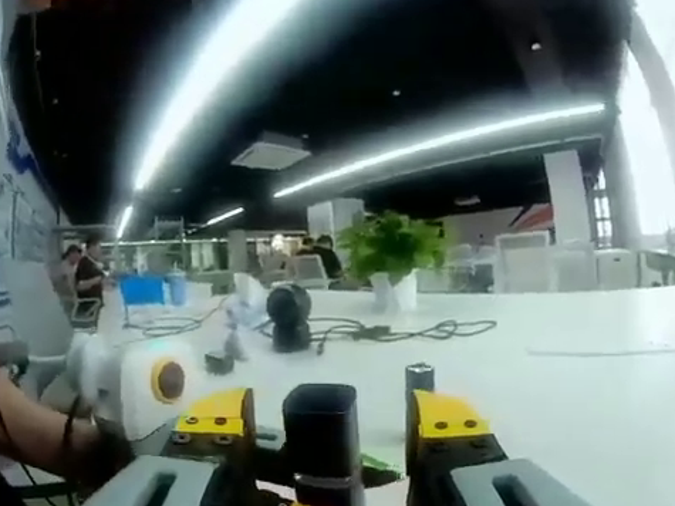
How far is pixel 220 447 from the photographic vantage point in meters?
0.066

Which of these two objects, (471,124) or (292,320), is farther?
(471,124)

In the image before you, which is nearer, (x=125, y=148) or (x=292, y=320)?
(x=292, y=320)

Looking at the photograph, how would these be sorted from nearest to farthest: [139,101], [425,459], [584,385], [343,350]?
1. [425,459]
2. [584,385]
3. [343,350]
4. [139,101]

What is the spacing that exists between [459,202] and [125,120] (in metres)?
5.036

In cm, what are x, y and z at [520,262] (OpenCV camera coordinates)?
(87.4, 4.7, 124.7)

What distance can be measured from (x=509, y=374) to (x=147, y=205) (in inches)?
235.19

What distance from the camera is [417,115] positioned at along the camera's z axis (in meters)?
3.208

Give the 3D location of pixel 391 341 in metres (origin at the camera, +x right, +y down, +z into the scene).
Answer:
(0.112, 0.185, 0.602)

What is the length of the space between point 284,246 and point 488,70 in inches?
163.90

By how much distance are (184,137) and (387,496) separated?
12.964ft

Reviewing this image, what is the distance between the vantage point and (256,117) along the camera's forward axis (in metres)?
3.058

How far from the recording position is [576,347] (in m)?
0.374

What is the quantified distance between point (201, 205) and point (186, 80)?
3.262 metres

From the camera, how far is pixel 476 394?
1.056 feet

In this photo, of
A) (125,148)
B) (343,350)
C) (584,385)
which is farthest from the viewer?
(125,148)

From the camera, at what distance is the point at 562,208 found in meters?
3.741

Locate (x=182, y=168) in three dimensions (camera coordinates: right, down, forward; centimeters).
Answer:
(-236.4, -127.9, 402.4)

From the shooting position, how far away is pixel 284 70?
7.534ft

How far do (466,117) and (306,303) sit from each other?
3.507 metres

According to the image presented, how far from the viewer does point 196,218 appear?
5.204 metres

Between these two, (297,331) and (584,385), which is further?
(297,331)

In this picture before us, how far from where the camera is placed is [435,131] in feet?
11.723
